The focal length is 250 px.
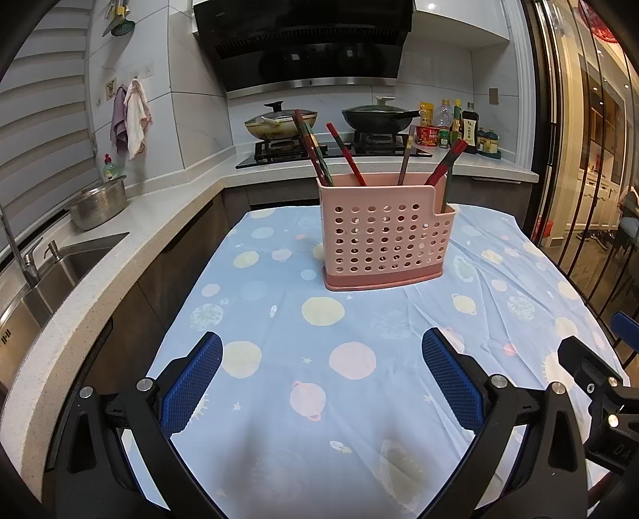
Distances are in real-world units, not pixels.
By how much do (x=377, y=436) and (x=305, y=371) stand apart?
100mm

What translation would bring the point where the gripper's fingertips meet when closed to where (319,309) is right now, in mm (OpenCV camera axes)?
(-1, 29, 179)

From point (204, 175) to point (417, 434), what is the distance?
98.4cm

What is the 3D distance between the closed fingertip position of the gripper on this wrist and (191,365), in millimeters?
71

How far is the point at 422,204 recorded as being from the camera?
0.275 metres

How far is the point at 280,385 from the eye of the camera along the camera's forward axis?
0.221m

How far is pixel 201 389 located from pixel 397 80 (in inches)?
58.18

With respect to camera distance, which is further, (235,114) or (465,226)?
(235,114)

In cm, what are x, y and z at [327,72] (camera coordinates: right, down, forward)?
(3.6, -92.6, 96.0)

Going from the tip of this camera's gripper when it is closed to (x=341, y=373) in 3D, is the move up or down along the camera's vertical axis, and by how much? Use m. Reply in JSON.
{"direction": "down", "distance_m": 0.081}

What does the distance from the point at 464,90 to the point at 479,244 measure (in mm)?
1277

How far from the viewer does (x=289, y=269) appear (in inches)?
15.15

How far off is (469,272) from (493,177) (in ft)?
2.267

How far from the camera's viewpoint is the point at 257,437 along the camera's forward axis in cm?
17.4

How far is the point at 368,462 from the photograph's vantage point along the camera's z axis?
0.493 feet

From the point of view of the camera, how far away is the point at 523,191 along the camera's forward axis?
78.6 cm

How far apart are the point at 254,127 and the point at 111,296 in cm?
84.6

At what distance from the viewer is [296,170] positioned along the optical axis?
76.3 centimetres

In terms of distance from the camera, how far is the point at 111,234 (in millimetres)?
467

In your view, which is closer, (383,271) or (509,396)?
(509,396)

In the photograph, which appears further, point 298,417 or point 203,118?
point 203,118

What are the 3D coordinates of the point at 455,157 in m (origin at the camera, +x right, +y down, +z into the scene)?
(0.155, -0.116, 0.233)

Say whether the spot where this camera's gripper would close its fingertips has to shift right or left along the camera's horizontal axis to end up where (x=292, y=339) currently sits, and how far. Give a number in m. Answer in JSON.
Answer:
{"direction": "left", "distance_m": 0.032}

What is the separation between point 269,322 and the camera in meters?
0.295

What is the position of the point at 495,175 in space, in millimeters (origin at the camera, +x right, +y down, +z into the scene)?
(690, -331, 747)

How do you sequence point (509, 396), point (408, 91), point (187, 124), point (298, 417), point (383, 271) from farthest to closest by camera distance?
point (408, 91)
point (187, 124)
point (383, 271)
point (298, 417)
point (509, 396)

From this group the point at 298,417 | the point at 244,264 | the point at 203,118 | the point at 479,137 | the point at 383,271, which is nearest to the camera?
the point at 298,417
